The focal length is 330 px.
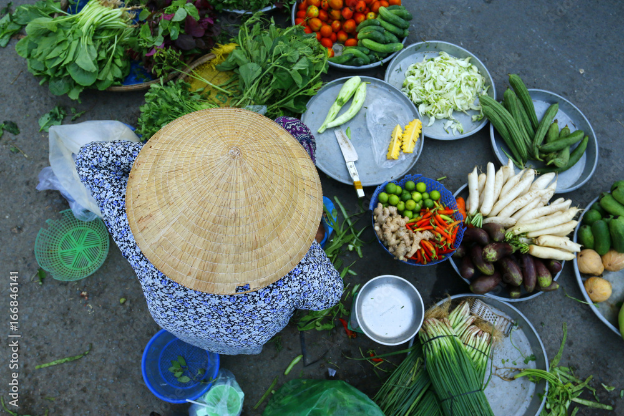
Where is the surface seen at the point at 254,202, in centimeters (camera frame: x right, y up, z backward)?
(-20, 2, -118)

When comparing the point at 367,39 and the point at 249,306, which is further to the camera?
the point at 367,39

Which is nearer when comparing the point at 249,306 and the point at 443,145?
the point at 249,306

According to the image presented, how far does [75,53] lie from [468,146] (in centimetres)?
343

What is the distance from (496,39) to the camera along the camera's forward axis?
344 cm

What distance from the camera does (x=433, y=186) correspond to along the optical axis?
2676mm

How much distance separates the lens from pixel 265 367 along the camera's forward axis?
8.92ft

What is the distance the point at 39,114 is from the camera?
3.00 metres

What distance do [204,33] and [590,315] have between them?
160 inches

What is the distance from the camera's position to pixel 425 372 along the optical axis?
7.99 ft

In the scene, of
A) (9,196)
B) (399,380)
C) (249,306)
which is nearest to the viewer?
(249,306)

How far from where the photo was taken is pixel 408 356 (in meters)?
2.50

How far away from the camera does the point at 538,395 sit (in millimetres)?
2506

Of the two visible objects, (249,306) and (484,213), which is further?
(484,213)

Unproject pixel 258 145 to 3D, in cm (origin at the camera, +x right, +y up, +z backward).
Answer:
(-20, 24, -127)

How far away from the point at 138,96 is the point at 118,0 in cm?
75

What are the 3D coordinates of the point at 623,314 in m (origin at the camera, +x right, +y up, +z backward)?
(2.46, -0.84, -2.63)

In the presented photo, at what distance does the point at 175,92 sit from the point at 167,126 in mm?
1343

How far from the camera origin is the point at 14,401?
259 centimetres

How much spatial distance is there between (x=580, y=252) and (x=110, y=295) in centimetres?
392

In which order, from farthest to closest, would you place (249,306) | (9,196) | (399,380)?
(9,196) → (399,380) → (249,306)

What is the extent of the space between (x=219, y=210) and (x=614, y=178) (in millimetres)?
3808

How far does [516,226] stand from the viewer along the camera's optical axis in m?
2.53
